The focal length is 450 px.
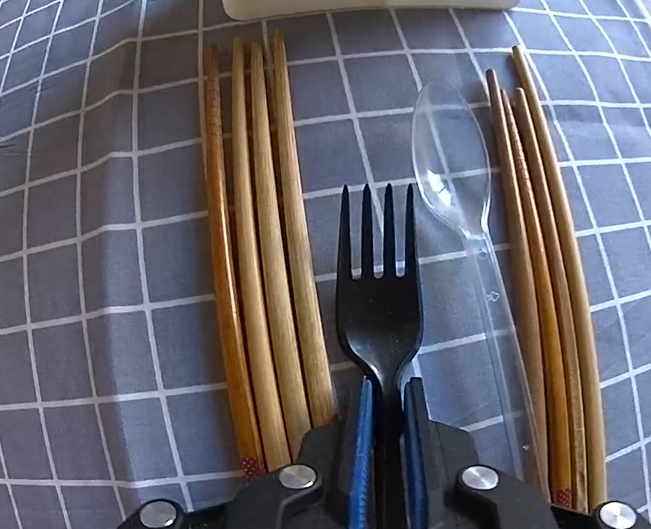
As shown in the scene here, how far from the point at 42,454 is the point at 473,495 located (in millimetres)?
141

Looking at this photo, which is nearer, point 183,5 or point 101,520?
point 101,520

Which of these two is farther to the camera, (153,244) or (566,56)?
(566,56)

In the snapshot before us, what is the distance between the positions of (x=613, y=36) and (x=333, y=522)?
234mm

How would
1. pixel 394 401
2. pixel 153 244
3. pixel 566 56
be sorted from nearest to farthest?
pixel 394 401
pixel 153 244
pixel 566 56

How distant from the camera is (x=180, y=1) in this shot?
0.17 m

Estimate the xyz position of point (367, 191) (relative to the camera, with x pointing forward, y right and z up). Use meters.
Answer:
(0.143, 0.013, 0.024)

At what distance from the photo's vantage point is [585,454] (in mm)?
121

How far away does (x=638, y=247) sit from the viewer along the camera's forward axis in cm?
14.1

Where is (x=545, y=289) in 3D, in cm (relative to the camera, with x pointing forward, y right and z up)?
(13.3, 7.2, -0.8)

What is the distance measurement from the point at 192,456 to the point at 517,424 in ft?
0.34

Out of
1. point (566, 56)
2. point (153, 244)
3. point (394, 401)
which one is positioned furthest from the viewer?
point (566, 56)

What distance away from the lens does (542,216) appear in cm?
14.0

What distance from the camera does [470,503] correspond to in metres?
0.07

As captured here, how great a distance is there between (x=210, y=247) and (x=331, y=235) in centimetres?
3.9

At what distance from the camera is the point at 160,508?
70 millimetres

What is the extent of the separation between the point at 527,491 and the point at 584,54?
186 millimetres

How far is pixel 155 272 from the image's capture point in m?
0.14

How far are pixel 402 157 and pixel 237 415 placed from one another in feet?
0.32

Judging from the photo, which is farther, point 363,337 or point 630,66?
point 630,66

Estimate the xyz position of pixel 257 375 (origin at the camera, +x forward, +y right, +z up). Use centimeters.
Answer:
(12.7, -2.0, -3.2)

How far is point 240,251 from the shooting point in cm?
13.6

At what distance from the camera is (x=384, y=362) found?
0.401ft
